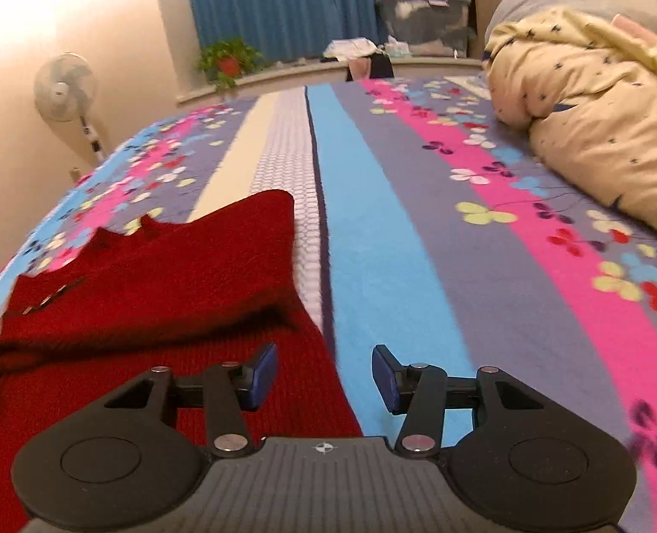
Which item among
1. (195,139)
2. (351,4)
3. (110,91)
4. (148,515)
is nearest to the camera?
(148,515)

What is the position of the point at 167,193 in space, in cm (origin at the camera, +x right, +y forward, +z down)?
(-30.7, 54.3, -14.2)

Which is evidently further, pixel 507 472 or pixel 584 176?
pixel 584 176

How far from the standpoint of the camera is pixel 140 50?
4.368 ft

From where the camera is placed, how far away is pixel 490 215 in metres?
0.368

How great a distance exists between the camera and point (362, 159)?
0.530 m

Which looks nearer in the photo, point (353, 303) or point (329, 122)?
point (353, 303)

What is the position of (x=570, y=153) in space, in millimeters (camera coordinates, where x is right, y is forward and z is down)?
(397, 389, -188)

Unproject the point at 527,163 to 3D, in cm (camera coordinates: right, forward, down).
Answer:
(37.5, 49.5, -19.6)

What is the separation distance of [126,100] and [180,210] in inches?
68.48

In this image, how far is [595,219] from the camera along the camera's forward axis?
34.6 cm

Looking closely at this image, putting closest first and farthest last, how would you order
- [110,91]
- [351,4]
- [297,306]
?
[297,306] → [110,91] → [351,4]

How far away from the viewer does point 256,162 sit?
0.581 m

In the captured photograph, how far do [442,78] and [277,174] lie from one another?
1.138 m

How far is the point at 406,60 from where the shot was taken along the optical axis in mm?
1549

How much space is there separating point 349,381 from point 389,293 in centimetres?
9.4

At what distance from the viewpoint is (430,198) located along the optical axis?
0.409 metres

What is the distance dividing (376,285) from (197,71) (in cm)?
224.7

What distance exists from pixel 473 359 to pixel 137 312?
286 mm

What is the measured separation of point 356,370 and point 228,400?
164mm

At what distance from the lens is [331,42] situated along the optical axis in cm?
193.2

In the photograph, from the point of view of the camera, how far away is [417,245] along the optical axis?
1.083 ft

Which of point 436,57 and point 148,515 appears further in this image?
point 436,57
